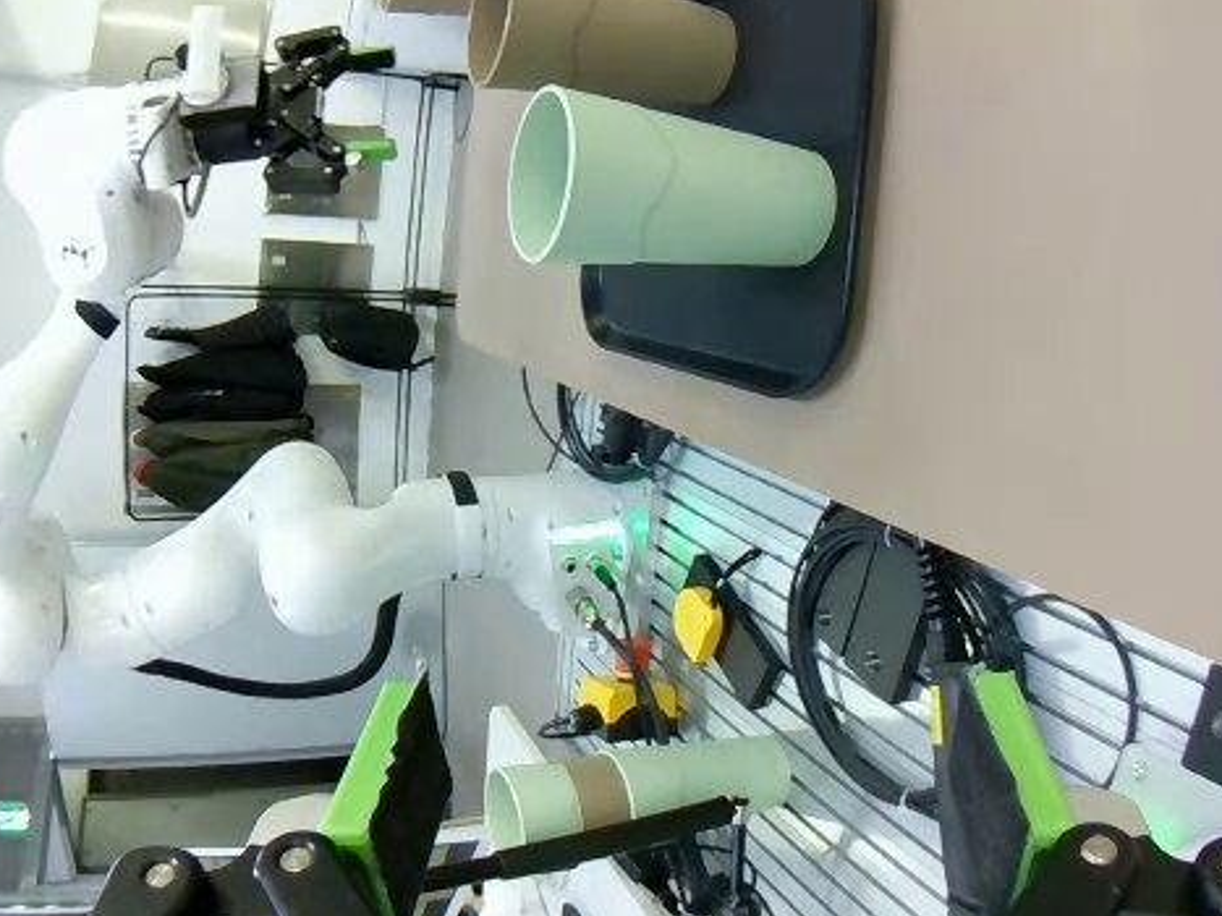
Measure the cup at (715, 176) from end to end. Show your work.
True size: about 17.2 cm
Opposite edges: (511, 174), (833, 178)
Apparent size = sqrt((833 - 511)^2 + (178 - 174)^2) = 322 px
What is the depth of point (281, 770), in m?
4.457
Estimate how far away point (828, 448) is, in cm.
50.8
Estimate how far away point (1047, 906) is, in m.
0.084
